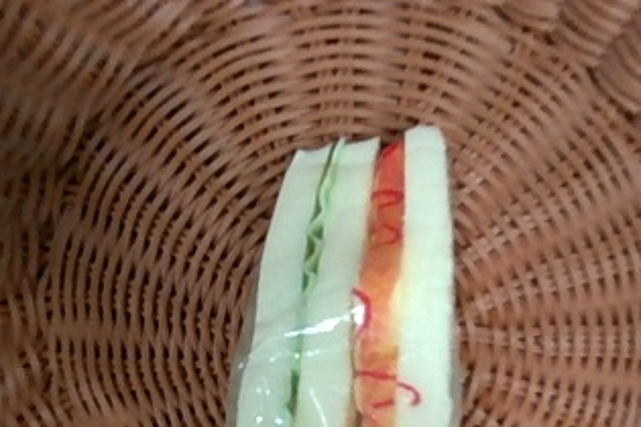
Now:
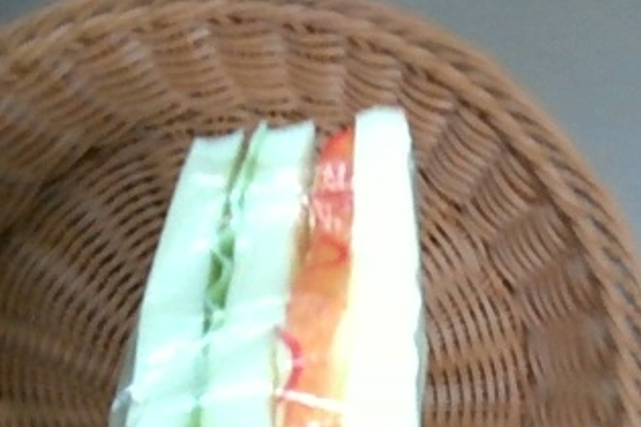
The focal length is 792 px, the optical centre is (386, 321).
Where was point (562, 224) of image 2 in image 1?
out of view
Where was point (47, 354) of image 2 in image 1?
[137, 264]
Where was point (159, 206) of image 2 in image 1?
[273, 96]
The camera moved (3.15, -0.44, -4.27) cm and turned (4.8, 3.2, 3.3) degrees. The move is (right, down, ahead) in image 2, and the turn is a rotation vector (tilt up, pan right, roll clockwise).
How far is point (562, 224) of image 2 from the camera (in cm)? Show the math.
Match in image 1: out of view, so can't triangulate
Depth ≈ 25.6 cm
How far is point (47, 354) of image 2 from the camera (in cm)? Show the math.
Match in image 1: (137, 264)
Lens distortion: small
Corrected for the turn = (137, 264) rotated by (-4.8, -3.2, -3.3) degrees = (87, 346)
Shift in x = 87 - 47 = 40 px
Pixels from centre = 87 - 386 = -299 px
Depth = (focal length · move right - pixels from centre · move ahead) / shift = (792 · 3.15 - (-299) · (-4.27)) / 40 = (2494.8 - 1276.73) / 40 = 1218.07 / 40 = 30.5 cm
